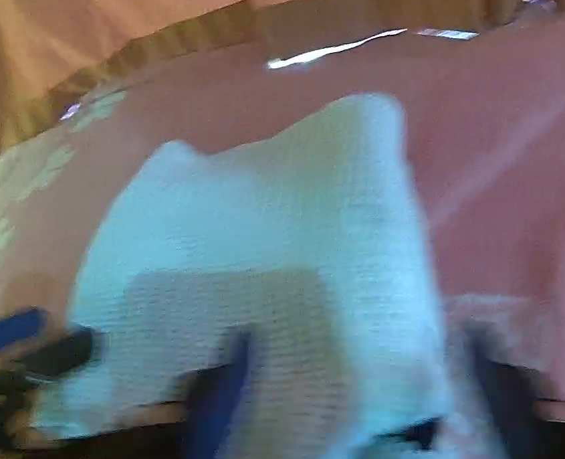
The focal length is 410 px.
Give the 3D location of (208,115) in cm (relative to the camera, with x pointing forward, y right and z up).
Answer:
(48.8, -9.2, 13.7)

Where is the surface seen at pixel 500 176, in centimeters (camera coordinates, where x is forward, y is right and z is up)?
(28.5, 16.5, 4.1)

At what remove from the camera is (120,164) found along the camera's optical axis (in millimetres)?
504

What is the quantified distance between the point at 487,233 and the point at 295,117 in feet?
0.770

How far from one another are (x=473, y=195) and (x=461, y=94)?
125 millimetres

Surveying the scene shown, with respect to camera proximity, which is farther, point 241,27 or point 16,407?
point 241,27

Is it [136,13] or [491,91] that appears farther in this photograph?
[136,13]

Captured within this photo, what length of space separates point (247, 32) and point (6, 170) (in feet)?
1.754

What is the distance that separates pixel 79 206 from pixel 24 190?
206mm

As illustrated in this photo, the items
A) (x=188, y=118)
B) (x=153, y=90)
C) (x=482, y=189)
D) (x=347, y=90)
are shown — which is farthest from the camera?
(x=153, y=90)

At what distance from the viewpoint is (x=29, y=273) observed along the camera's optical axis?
46.3cm

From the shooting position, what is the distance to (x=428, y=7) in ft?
1.287

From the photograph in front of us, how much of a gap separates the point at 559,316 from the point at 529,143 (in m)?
0.150

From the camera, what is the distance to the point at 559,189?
0.850ft

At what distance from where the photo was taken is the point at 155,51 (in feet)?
1.904

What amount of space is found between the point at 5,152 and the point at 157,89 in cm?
39.4

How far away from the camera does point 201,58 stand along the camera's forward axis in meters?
0.571

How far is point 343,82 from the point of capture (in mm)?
430

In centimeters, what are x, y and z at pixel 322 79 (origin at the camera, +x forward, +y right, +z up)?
(44.7, 4.1, 16.9)

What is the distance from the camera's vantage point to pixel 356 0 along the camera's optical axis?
0.410 m

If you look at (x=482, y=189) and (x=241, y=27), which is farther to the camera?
(x=241, y=27)

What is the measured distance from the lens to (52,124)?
26.56 inches

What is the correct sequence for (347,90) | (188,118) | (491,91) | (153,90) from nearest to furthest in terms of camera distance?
(491,91)
(347,90)
(188,118)
(153,90)
